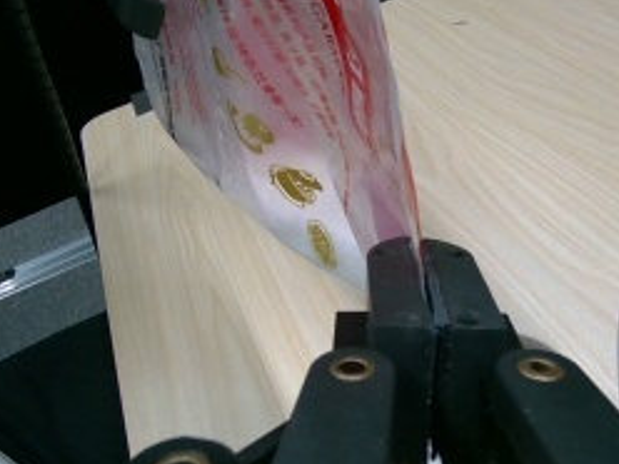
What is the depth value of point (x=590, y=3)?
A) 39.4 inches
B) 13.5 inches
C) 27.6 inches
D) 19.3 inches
D) 19.3 inches
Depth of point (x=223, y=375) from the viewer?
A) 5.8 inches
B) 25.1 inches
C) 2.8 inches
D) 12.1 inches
D) 12.1 inches
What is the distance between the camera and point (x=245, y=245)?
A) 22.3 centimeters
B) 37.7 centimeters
B) 37.7 centimeters
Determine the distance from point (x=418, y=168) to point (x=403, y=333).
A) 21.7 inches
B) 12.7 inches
B) 12.7 inches
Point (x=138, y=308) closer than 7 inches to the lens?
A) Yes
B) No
B) No
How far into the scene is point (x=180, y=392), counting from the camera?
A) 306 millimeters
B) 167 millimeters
A) 306 millimeters
